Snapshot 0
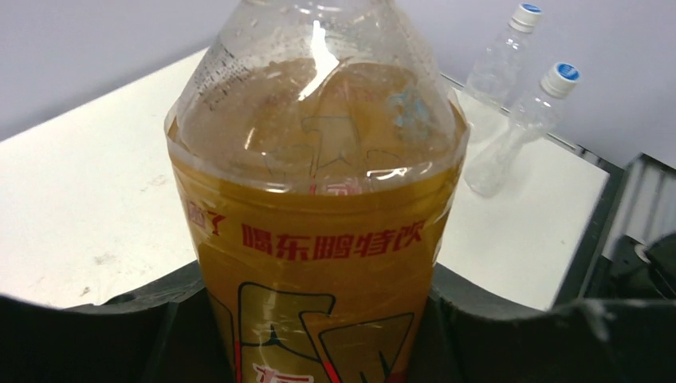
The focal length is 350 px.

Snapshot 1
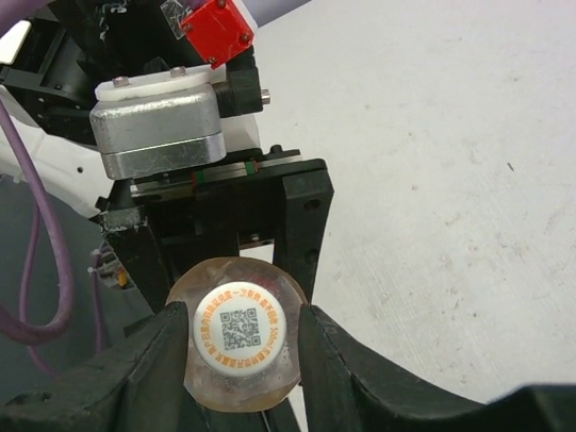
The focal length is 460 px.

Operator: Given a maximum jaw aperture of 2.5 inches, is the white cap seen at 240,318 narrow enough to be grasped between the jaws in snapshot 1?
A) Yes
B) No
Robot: A)
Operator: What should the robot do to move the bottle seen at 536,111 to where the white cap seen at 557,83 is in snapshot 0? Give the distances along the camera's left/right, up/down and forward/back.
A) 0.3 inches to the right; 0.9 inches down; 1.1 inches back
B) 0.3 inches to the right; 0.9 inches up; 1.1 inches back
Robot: B)
